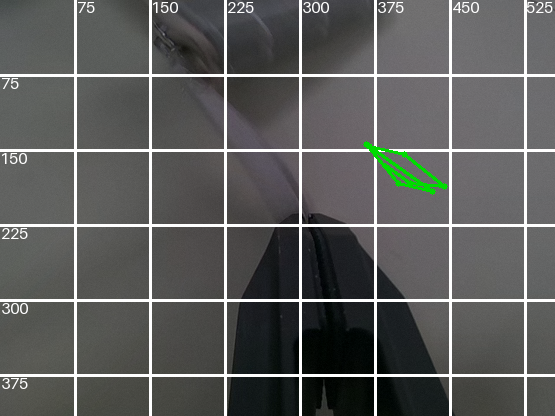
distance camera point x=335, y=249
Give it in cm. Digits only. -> 7.1
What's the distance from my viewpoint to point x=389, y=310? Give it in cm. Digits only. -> 6.2
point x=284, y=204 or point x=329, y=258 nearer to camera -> point x=329, y=258
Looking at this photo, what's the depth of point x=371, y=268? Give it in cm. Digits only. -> 7.0
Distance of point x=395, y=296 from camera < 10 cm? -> yep
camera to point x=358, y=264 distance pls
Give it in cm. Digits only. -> 6.8
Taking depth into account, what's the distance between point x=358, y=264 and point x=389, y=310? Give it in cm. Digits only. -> 1.1
